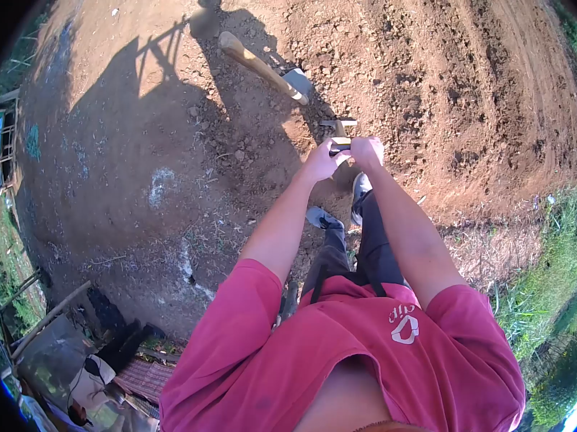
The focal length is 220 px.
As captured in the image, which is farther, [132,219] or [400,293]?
[132,219]

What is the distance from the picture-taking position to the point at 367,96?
3.268ft

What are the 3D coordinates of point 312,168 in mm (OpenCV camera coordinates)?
(51, -104, 479)

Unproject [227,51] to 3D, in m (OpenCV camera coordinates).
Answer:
(-0.101, -0.259, 0.268)

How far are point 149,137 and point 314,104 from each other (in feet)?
3.284

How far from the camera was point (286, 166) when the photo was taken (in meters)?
1.161

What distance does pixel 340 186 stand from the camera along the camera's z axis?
119.6 cm

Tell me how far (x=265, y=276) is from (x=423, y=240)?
0.247m

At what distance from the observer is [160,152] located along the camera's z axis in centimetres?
118.5

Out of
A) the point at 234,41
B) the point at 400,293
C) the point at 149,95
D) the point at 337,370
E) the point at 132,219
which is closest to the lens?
the point at 337,370

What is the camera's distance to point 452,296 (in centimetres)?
20.9

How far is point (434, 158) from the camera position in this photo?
0.994m

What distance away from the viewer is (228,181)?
129.2 cm

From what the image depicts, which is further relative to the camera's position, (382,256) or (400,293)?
(382,256)

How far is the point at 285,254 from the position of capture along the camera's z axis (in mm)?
369

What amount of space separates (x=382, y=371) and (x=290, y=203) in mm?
320

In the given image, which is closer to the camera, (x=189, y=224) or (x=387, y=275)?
(x=387, y=275)

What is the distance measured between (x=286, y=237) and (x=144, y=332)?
7.340 feet

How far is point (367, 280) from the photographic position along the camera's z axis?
21.07 inches

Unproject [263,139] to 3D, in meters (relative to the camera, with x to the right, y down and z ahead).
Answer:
(-0.134, -0.404, 1.127)

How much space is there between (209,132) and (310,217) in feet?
2.635

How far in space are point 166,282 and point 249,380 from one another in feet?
5.404

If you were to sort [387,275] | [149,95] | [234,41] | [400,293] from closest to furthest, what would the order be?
[234,41] < [400,293] < [387,275] < [149,95]
